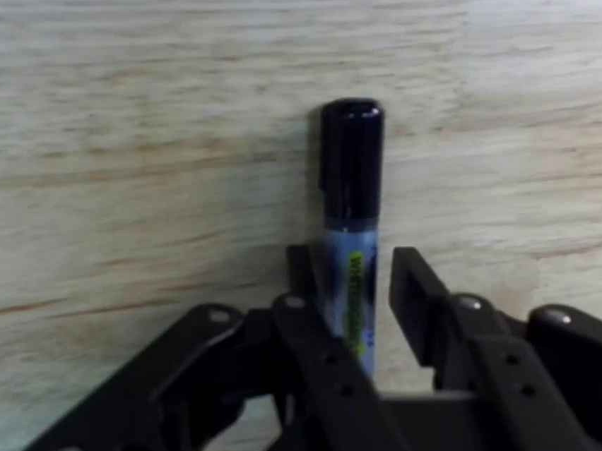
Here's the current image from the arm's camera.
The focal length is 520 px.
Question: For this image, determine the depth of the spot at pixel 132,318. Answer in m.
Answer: Approximately 0.167 m

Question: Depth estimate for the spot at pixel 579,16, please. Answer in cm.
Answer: Approximately 17.9 cm

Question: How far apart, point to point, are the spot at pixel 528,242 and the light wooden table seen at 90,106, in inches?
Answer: Approximately 6.3 in

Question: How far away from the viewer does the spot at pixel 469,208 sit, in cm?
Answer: Approximately 19.0 cm

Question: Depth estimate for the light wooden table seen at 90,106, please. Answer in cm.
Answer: Approximately 14.4 cm

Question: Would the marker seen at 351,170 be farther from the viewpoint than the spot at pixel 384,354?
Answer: No

